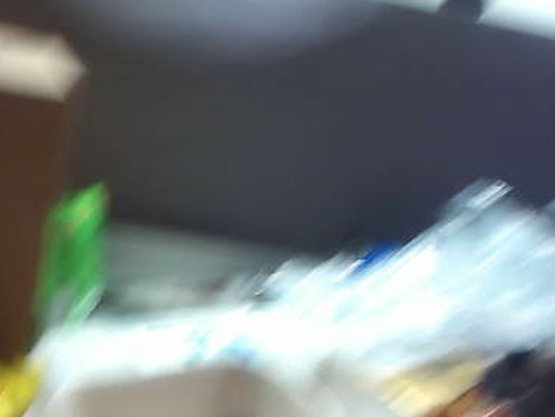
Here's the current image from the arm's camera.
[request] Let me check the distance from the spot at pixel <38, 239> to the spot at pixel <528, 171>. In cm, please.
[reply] 57.4
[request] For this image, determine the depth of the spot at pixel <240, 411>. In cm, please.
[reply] 51.3
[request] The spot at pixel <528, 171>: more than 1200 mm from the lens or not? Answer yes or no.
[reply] no
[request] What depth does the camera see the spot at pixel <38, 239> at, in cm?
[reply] 43.7
